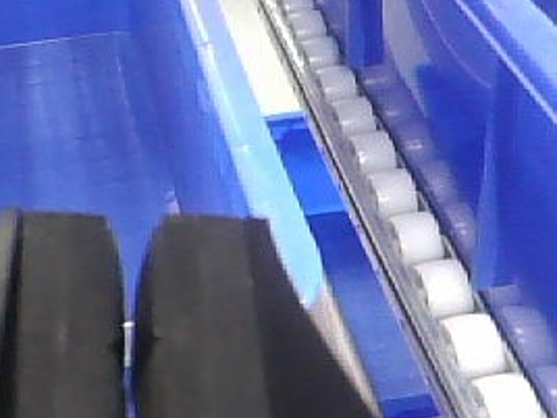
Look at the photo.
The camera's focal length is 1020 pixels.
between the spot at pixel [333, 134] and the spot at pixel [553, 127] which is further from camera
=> The spot at pixel [333, 134].
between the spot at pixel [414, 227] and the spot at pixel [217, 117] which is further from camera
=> The spot at pixel [414, 227].
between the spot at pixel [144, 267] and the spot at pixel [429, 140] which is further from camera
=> The spot at pixel [429, 140].
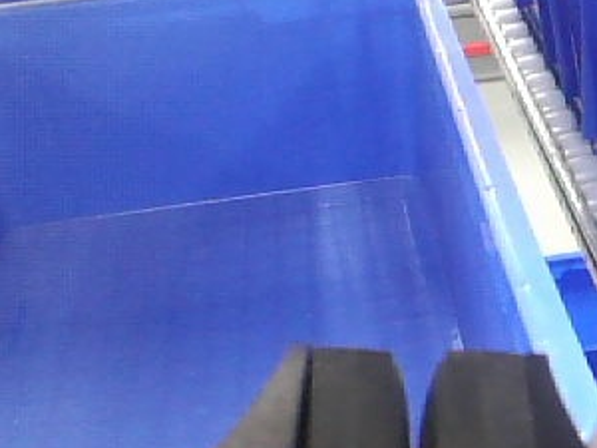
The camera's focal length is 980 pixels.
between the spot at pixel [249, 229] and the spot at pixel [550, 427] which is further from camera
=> The spot at pixel [249, 229].
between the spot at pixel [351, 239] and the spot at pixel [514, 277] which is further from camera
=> The spot at pixel [351, 239].
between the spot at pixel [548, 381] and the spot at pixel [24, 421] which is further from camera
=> The spot at pixel [24, 421].
